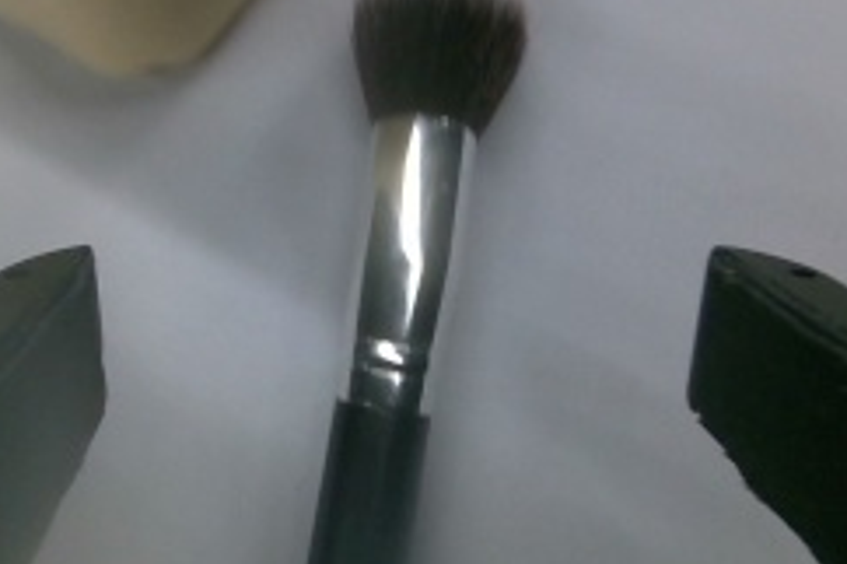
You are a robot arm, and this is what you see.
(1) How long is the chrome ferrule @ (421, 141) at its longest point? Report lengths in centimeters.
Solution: 5.1 centimeters
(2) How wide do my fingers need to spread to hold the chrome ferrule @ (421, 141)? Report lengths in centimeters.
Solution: 1.6 centimeters
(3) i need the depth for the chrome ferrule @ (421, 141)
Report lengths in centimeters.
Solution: 13.3 centimeters
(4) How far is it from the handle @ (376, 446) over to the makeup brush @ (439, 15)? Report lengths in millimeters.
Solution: 74 millimeters
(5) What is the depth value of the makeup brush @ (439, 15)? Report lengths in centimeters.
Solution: 13.2 centimeters
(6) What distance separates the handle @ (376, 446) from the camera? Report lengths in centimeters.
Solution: 12.4 centimeters
